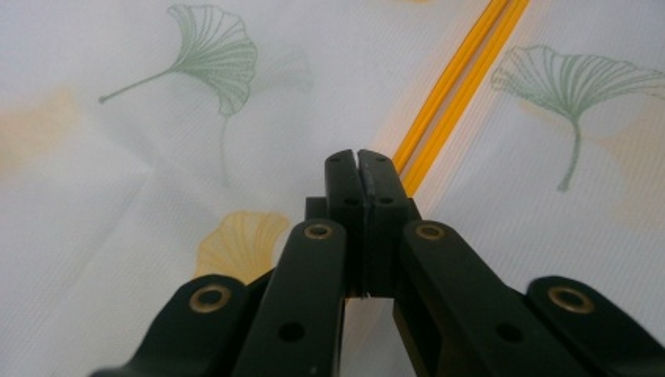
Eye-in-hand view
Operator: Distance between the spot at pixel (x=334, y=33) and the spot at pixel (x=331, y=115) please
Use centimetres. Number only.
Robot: 3.6
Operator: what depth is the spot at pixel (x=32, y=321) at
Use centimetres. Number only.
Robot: 10.6
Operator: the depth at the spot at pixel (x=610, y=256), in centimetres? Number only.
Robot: 10.6
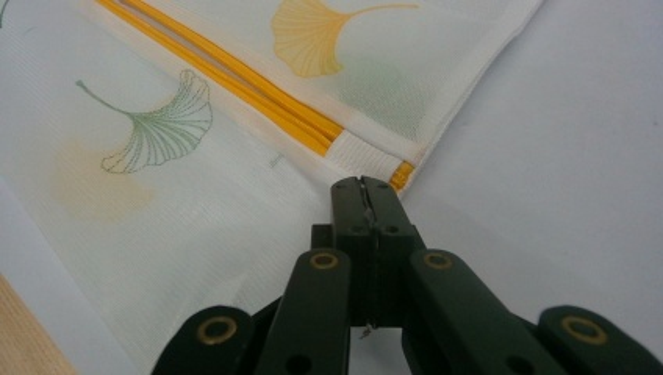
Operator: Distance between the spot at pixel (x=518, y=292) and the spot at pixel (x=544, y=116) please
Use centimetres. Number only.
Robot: 6.1
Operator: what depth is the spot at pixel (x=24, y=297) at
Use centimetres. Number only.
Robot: 12.5
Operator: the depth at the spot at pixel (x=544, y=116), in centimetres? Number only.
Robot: 11.7
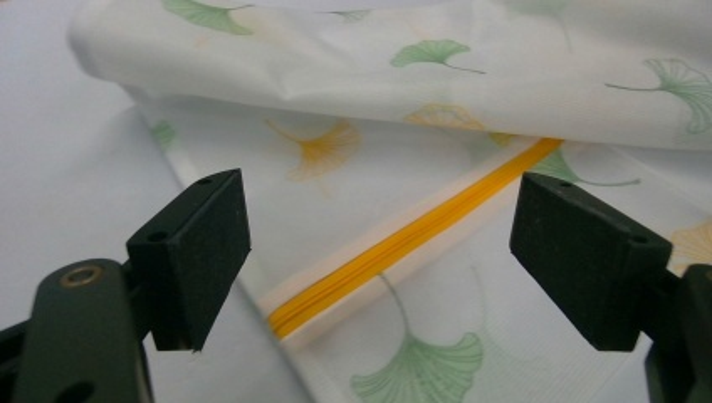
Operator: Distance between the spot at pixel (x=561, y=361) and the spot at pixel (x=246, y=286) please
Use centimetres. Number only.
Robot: 13.8
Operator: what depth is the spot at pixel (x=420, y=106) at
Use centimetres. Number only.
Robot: 19.0
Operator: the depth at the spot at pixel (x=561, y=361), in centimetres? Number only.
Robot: 15.0
